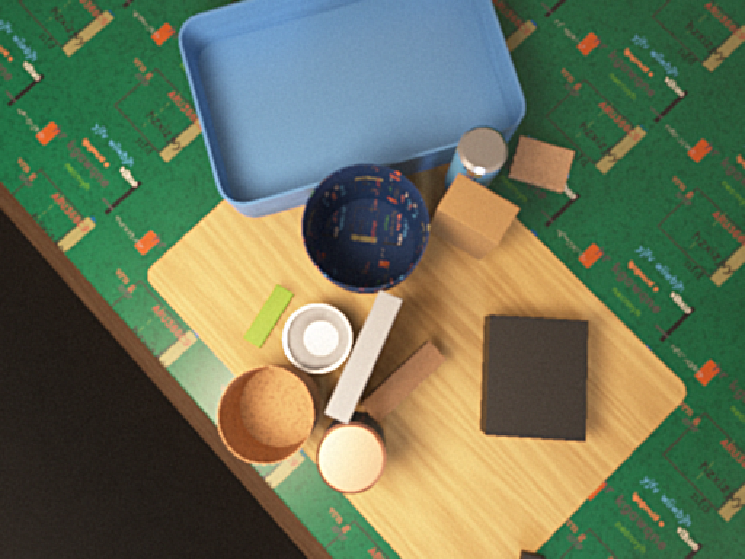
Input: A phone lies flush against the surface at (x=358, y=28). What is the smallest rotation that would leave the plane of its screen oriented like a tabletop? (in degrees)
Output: 0
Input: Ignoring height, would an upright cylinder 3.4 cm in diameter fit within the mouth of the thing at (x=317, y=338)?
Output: yes
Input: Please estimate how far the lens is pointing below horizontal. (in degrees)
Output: 83
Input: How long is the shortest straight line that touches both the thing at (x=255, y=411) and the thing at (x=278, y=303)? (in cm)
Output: 2.4
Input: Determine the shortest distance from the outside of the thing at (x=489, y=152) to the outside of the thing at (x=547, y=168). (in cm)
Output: 3.0
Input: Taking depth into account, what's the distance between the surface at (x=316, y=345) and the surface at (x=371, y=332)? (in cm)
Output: 18.5
